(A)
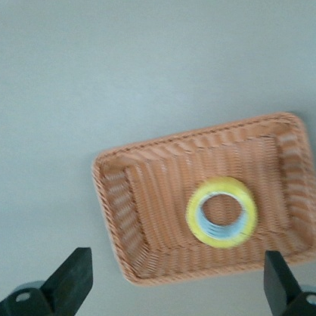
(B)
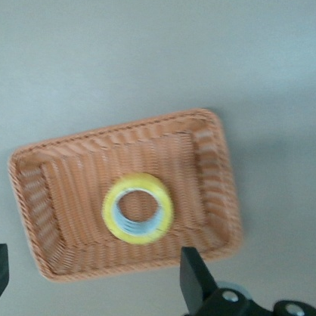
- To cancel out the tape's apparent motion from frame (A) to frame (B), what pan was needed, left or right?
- left
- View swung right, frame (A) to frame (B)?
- yes
